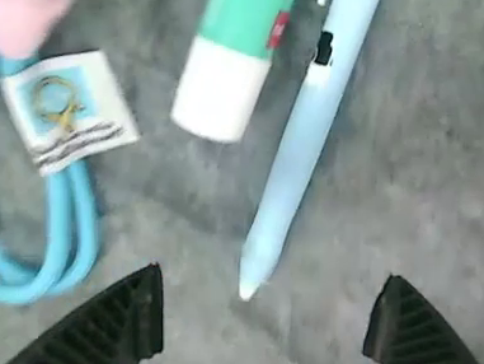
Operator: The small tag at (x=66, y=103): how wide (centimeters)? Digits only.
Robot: 3.1
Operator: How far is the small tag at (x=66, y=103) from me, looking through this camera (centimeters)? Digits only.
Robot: 15.9
